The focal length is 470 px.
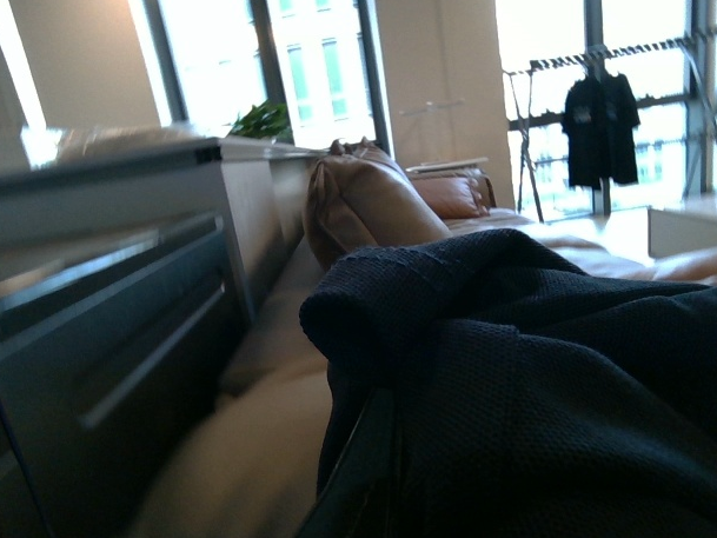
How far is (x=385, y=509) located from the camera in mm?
61

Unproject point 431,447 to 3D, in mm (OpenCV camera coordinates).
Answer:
(10, 26, 66)

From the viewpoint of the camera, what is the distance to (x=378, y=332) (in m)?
0.077

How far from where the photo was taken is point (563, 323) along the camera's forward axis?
93 mm

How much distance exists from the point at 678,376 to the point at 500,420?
44 mm

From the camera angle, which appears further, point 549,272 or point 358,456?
point 549,272

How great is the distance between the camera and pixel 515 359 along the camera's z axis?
0.237 ft

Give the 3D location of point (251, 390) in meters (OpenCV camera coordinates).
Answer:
(-0.096, 0.109, 0.418)

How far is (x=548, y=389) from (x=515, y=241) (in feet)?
0.151

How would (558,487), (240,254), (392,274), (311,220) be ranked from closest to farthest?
(558,487) → (392,274) → (240,254) → (311,220)

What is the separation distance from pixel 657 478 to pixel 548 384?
18 mm

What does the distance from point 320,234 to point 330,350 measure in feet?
2.207

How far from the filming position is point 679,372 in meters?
0.085

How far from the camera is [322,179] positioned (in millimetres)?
752

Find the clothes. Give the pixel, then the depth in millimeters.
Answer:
(539, 384), 71 millimeters

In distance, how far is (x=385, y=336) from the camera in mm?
77

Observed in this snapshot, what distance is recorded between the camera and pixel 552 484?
0.203ft

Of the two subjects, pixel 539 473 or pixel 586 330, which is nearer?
pixel 539 473
